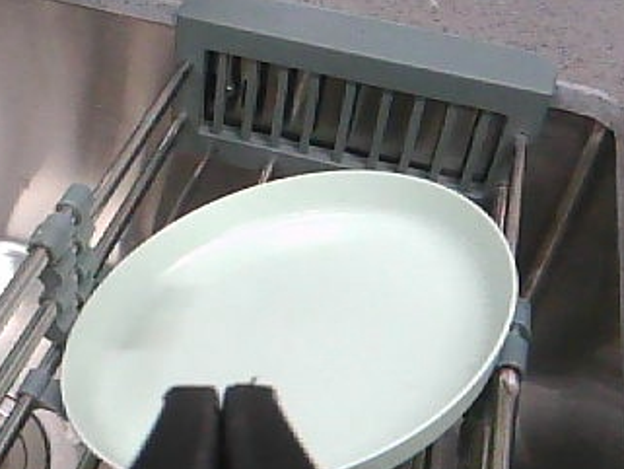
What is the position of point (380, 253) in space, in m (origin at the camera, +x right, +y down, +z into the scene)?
(0.029, 0.008, 0.423)

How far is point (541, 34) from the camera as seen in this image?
1.731 ft

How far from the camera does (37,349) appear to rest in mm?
406

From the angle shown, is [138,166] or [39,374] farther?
[138,166]

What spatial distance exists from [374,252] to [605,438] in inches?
5.00

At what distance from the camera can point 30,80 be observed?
0.554m

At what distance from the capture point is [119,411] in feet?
1.229

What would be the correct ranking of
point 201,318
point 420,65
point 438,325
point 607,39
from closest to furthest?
point 438,325, point 201,318, point 420,65, point 607,39

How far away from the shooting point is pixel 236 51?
503mm

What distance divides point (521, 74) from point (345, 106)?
0.290ft

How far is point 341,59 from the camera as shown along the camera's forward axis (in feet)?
1.614

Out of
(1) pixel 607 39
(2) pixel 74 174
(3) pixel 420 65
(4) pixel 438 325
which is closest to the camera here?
(4) pixel 438 325

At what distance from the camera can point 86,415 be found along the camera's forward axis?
364mm

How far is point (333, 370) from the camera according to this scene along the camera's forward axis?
14.84 inches

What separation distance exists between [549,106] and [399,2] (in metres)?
0.108

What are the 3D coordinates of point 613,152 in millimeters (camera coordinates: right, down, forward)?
(139, -38, 466)

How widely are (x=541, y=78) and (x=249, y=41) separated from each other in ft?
0.476

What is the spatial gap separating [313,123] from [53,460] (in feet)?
0.765

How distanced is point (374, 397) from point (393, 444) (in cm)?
4.9

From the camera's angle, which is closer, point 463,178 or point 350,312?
point 350,312

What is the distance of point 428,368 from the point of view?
0.359 metres

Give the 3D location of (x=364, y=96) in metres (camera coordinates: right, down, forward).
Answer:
(0.027, -0.072, 0.506)

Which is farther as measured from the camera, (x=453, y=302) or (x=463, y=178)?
(x=463, y=178)
